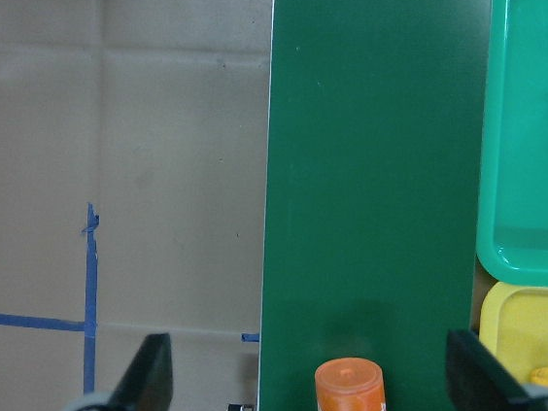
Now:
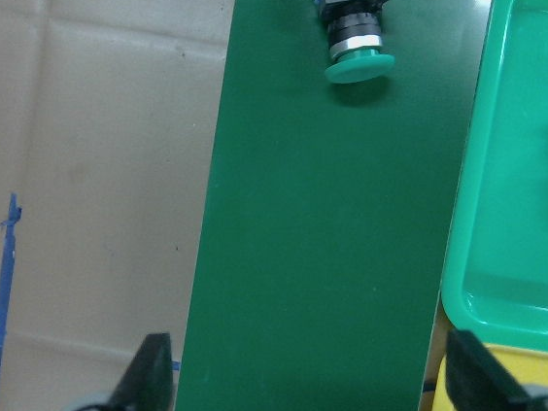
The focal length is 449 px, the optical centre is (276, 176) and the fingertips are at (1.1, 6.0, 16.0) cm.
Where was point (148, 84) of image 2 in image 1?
[196, 95]
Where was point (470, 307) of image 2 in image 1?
[502, 256]
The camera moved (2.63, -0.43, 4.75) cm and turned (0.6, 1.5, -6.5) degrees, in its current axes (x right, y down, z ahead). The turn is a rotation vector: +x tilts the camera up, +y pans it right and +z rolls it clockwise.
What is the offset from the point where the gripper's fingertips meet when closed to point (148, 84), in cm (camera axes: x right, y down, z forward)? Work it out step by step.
Match in image 1: (196, 95)
Lens distortion: small
Without the rotation = (196, 95) rotated by (-0.6, -1.5, 6.5) degrees = (193, 90)
Parallax in x = 193 - 148 = 45 px
Pixels from centre = 193 - 276 = -83 px
Depth = (focal length * move right - pixels from centre * move ahead) / parallax = (449 * 2.63 - (-83) * 4.75) / 45 = (1180.87 - (-394.25)) / 45 = 1575.12 / 45 = 35.0 cm
Right of the camera = (x - centre x) * depth / focal length = (148 - 276) * 35.0 / 449 = -10.0 cm
Down from the camera = (y - centre y) * depth / focal length = (84 - 176) * 35.0 / 449 = -7.2 cm
Offset = (right, down, depth) - fingertips = (-10.0, -7.2, 35.0) - (1.1, 6.0, 16.0) = (-11.1, -13.2, 19.0) cm
Between the fingers? no
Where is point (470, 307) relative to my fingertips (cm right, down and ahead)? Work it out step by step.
Match in image 1: (502, 256)
Lens distortion: small
Without the rotation = (502, 256) rotated by (-0.6, -1.5, 6.5) degrees = (477, 284)
Parallax in y = 284 - 307 = -23 px
Pixels from centre = 284 - 176 = 108 px
Depth = (focal length * move down - pixels from centre * move ahead) / parallax = (449 * (-0.43) - 108 * 4.75) / (-23) = (-193.07 - 513) / (-23) = -706.07 / (-23) = 30.7 cm
Right of the camera = (x - centre x) * depth / focal length = (470 - 276) * 30.7 / 449 = 13.3 cm
Down from the camera = (y - centre y) * depth / focal length = (307 - 176) * 30.7 / 449 = 9.0 cm
Offset = (right, down, depth) - fingertips = (13.3, 9.0, 30.7) - (1.1, 6.0, 16.0) = (12.2, 3.0, 14.7) cm
Between the fingers? no
